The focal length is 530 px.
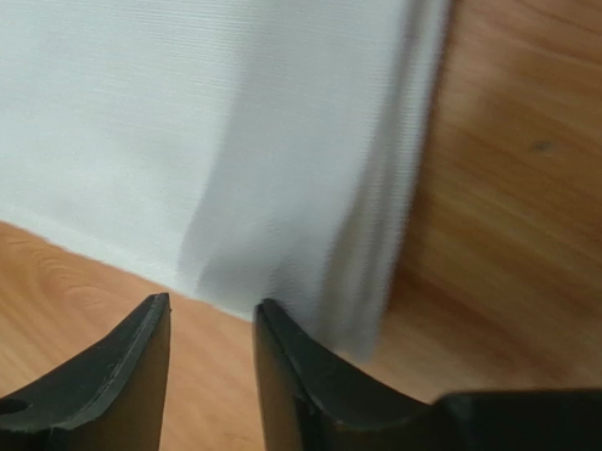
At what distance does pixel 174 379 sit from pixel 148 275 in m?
0.047

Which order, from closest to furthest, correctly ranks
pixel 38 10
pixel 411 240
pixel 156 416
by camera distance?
1. pixel 156 416
2. pixel 411 240
3. pixel 38 10

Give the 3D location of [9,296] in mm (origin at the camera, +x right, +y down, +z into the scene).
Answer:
(-142, 34, 236)

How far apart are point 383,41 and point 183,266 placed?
90 millimetres

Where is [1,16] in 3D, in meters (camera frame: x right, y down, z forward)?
(-0.098, -0.069, 0.161)

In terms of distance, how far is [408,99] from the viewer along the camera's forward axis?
11.4cm

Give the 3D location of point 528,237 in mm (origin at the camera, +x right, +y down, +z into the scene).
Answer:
(46, 3, 116)

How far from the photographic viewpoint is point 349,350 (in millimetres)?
143

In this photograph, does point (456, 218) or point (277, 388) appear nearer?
point (277, 388)

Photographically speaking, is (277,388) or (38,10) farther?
(38,10)

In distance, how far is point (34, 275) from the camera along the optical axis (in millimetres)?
217

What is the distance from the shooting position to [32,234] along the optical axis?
8.11 inches

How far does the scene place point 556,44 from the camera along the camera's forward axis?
10.2 cm

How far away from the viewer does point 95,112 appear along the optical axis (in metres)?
0.156

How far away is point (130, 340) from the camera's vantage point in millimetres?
101

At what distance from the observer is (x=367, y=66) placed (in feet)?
0.372

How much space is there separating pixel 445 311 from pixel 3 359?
0.804 ft

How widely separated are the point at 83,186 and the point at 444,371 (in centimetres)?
12.6

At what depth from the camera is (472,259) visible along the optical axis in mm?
123

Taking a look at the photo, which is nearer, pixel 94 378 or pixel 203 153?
pixel 94 378

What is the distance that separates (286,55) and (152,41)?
0.134 ft

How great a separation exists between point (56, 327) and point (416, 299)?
16.9 cm

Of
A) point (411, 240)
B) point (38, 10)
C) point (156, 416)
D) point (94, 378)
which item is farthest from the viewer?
point (38, 10)
